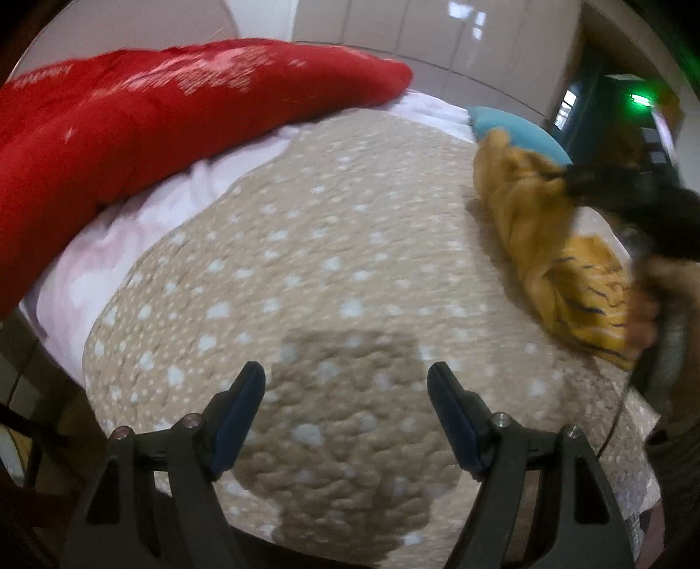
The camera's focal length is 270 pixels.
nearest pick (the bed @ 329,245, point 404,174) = bed @ 329,245
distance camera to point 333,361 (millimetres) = 165
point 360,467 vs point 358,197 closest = point 360,467
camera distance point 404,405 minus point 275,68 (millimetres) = -153
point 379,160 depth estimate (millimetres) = 384
